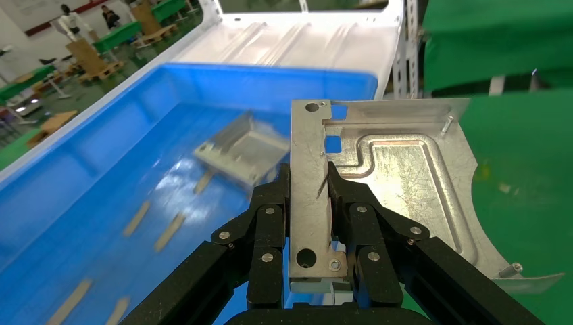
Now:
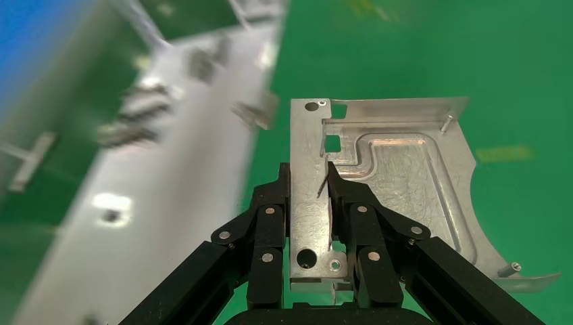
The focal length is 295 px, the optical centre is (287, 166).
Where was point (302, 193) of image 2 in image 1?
moved
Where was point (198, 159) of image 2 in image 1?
hidden
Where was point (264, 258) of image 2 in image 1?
on the gripper
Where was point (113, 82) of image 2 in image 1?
hidden
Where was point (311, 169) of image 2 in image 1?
moved
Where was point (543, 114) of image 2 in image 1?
out of view
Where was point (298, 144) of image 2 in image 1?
moved
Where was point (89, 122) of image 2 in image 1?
hidden
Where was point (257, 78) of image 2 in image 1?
hidden
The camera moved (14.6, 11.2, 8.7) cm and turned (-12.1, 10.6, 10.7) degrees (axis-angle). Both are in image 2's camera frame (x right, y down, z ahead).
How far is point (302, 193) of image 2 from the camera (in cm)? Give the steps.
In image 1: it moved, so can't triangulate
Depth by eye ~ 14.8 cm
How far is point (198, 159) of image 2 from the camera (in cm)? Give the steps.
In image 1: hidden, so can't triangulate
Depth by eye ~ 59.4 cm
